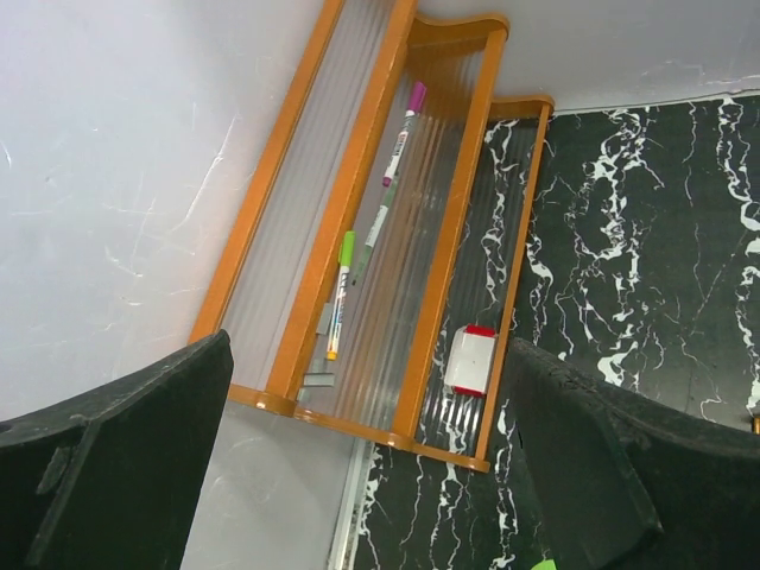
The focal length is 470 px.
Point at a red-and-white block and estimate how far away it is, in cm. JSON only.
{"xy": [470, 356], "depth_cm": 54.1}
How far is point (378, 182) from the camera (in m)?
0.526
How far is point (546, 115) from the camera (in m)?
0.620
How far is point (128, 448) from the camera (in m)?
0.088
